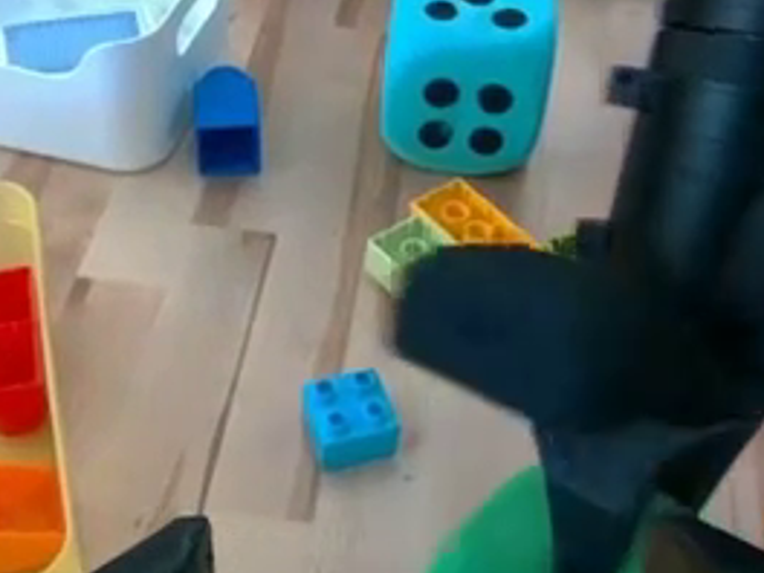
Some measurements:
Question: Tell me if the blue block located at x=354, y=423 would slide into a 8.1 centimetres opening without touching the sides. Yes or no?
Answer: yes

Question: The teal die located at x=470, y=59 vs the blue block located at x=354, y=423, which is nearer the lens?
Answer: In this photo, of the teal die located at x=470, y=59 and the blue block located at x=354, y=423, the one closer to the camera is the blue block.

